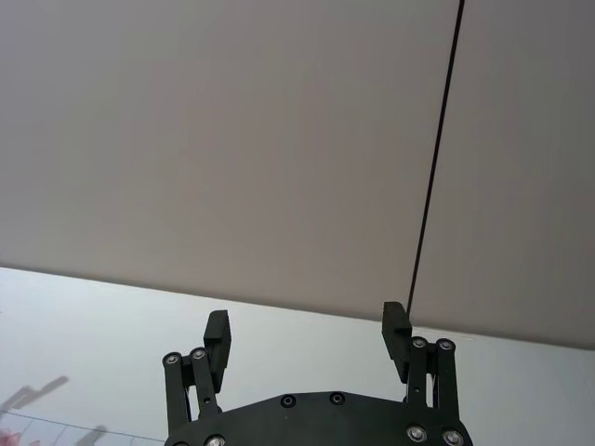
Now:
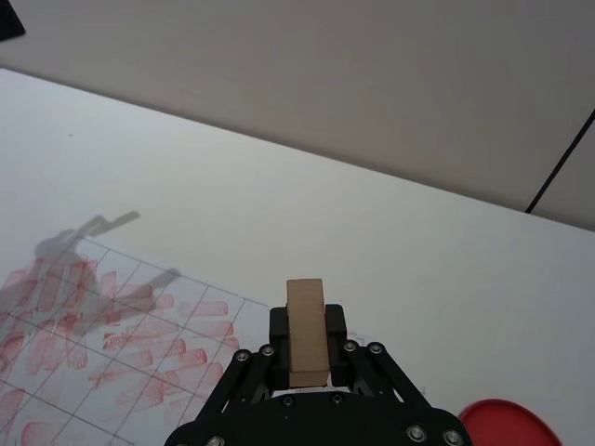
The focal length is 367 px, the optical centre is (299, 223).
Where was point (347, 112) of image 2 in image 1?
[252, 264]
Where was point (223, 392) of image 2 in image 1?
on the gripper
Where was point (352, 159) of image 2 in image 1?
[263, 301]
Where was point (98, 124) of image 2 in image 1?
[31, 299]
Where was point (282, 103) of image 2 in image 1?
[199, 263]
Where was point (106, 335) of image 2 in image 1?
out of view
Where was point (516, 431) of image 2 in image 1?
out of view
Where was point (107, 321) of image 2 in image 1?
out of view
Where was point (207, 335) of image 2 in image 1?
out of view
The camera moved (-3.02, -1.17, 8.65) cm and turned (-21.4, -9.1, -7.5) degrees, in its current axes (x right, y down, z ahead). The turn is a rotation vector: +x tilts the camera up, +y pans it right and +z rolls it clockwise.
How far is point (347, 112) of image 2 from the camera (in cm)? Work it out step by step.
Same point in image 1: (252, 264)
Lens distortion: small
With the camera's turn undone = (252, 264) rotated by (21.4, 9.1, 7.5) degrees = (315, 122)
Shift in x = 315 − 347 = -32 px
Pixels from centre = 315 − 299 = 16 px
Depth = (focal length × move right − pixels from centre × move ahead) ÷ shift = (367 × (-3.02) − 16 × 8.65) ÷ (-32) = (-1108.34 − 138.4) ÷ (-32) = -1246.74 ÷ (-32) = 39.0 cm
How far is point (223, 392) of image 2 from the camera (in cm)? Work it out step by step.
Same point in image 1: it moves with the camera, so can't triangulate
Depth ≈ 12.4 cm
